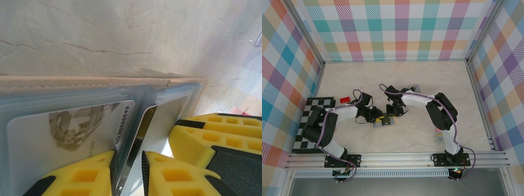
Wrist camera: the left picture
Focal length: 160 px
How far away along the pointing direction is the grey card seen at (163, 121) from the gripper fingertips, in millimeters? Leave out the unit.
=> 25
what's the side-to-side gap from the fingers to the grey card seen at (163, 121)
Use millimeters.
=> right: 24
